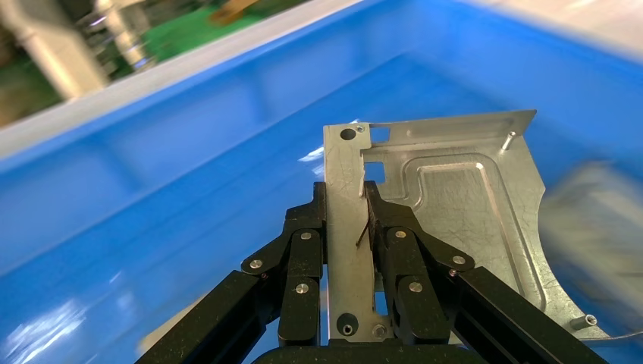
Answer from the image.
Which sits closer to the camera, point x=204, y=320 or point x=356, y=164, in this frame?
point x=204, y=320
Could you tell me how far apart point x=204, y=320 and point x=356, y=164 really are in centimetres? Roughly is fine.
roughly 11 cm
